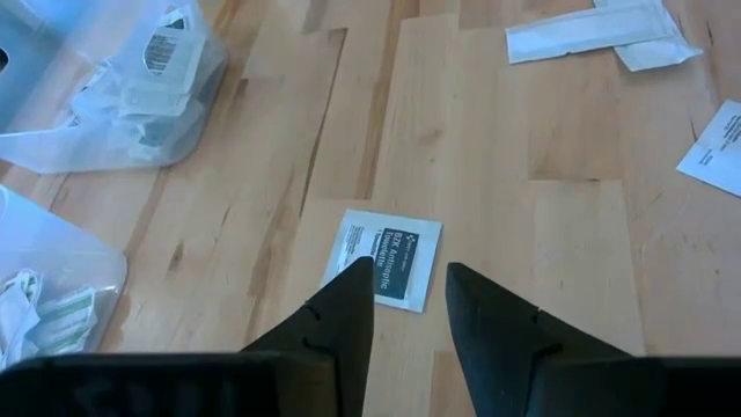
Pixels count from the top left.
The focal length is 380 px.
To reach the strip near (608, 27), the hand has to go right.
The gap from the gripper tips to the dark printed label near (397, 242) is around 9.6 cm.
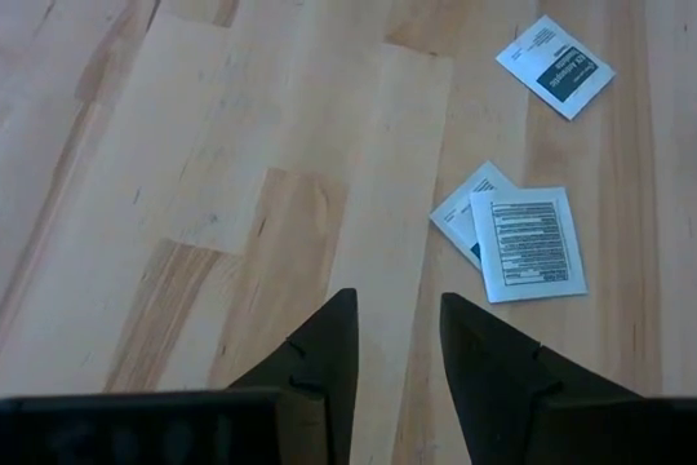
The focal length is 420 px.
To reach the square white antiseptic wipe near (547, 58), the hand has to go right.
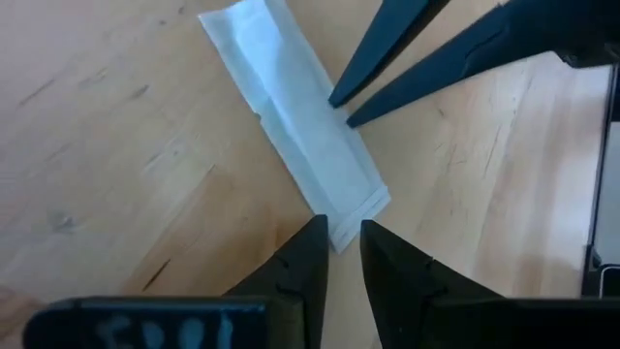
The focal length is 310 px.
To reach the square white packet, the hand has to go left.
